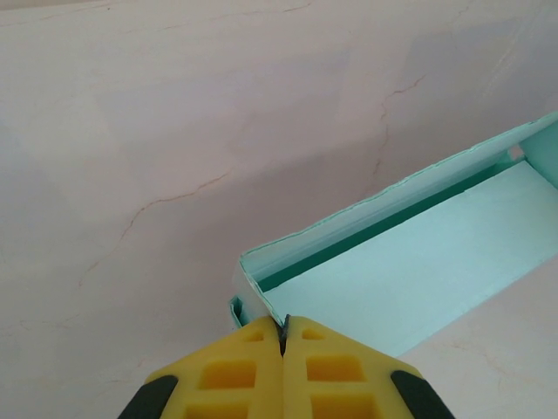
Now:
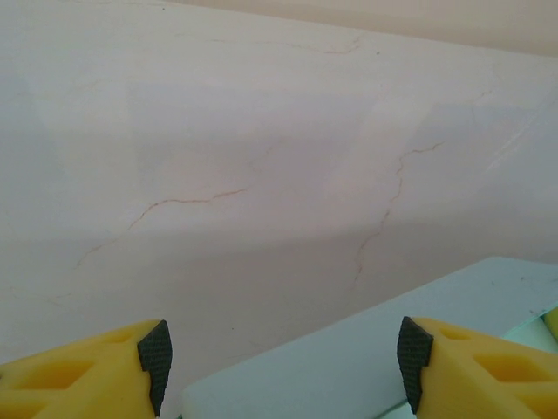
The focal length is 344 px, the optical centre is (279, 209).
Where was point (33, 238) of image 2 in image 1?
[31, 269]
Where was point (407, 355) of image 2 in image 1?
on the gripper
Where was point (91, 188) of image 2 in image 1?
[76, 208]
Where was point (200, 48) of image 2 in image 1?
[154, 40]
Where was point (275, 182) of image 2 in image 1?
[258, 158]
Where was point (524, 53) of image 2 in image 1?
out of view
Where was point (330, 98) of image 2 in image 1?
[299, 58]
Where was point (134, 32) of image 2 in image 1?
[85, 40]
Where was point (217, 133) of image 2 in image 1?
[189, 122]
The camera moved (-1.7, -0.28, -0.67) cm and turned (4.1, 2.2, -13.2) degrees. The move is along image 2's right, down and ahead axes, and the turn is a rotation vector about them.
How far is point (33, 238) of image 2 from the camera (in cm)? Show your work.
Match in image 1: (31, 269)
Lens distortion: small
Without the rotation = (31, 269) rotated by (-4.1, -2.2, 13.2) degrees = (-2, 234)
Shift in x = -2 - 33 = -35 px
Pixels from centre = -2 - 279 = -281 px
Depth = (focal length · move right - pixels from centre · move ahead) / shift = (344 · (-1.7) - (-281) · (-0.67)) / (-35) = (-584.8 - 188.27) / (-35) = -773.07 / (-35) = 22.1 cm
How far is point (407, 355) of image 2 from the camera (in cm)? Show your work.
Match in image 1: it moves with the camera, so can't triangulate
Depth by eye ≈ 8.8 cm
